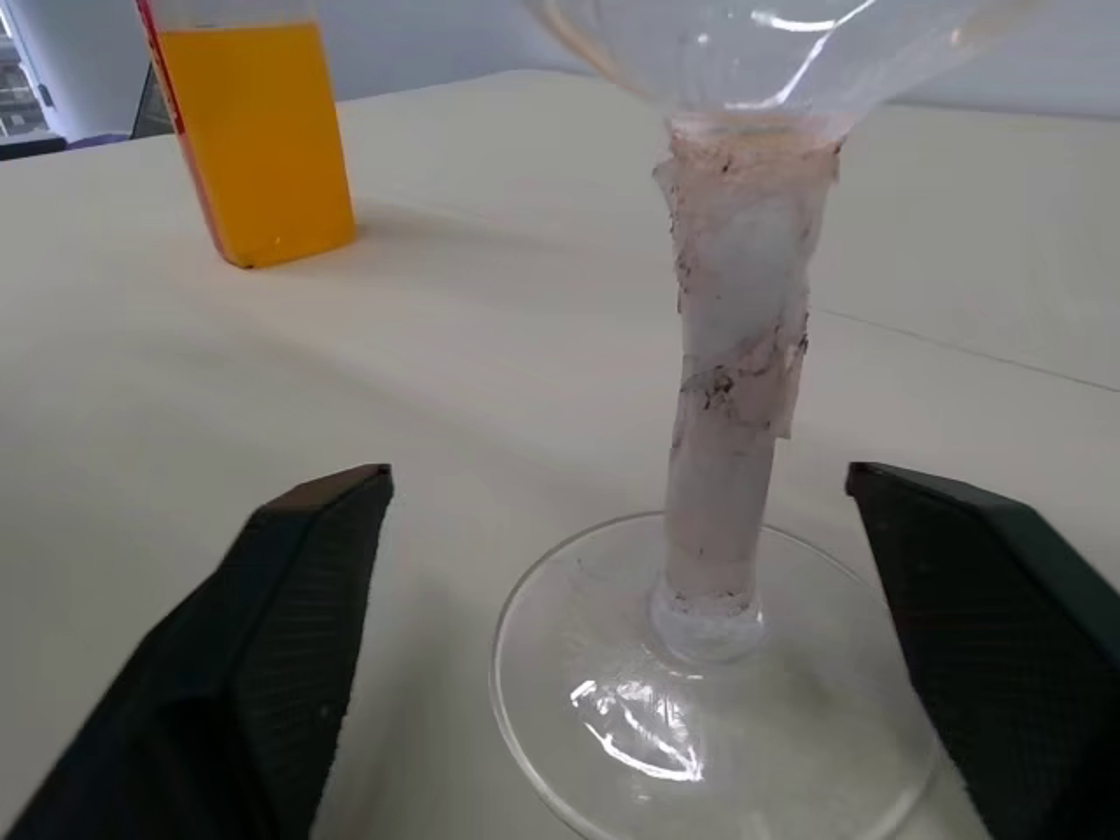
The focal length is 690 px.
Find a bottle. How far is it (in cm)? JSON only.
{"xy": [238, 62], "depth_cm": 26.7}
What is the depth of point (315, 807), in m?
0.072
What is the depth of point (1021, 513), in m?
0.072
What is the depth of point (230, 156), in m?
0.281
